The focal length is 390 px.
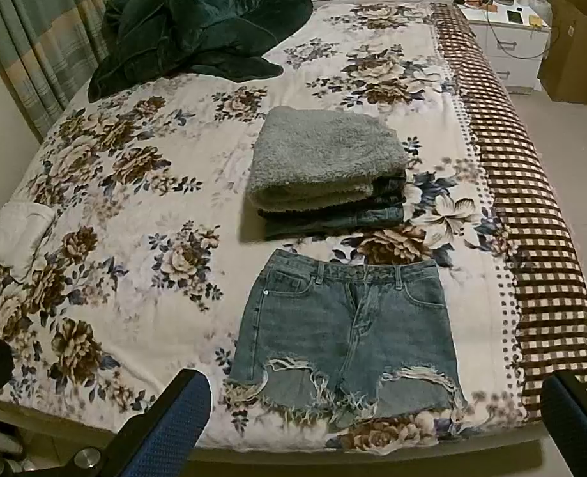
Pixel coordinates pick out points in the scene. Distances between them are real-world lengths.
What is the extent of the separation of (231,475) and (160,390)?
1.711ft

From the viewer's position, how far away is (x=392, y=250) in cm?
90.0

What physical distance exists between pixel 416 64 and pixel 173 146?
0.95 m

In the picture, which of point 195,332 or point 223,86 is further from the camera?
point 223,86

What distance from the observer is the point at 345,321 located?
83.2 cm

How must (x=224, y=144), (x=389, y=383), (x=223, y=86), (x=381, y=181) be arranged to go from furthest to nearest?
(x=223, y=86)
(x=224, y=144)
(x=381, y=181)
(x=389, y=383)

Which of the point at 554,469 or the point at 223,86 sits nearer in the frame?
the point at 554,469

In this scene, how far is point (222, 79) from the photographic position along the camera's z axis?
149.3 centimetres

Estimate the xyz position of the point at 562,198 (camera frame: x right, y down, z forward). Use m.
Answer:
(1.261, -0.210, 1.548)

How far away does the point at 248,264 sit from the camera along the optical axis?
95.3 cm

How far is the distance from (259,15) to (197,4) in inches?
12.71

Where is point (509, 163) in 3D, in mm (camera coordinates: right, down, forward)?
(607, -225, 990)

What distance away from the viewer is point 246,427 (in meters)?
0.77

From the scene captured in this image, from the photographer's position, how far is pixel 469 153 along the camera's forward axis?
103.4 centimetres

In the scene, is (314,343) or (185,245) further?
(185,245)

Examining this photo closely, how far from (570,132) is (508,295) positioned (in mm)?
1680

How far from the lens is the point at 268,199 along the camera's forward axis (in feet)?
2.89

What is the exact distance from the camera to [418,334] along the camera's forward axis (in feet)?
2.58

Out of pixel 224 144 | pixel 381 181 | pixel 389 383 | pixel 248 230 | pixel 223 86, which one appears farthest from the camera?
pixel 223 86

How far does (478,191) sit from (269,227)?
55.4cm

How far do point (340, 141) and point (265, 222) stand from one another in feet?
0.91

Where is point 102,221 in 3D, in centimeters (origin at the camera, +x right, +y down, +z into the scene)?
(-61.2, -5.9, 114.6)

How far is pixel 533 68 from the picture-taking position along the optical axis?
6.015ft
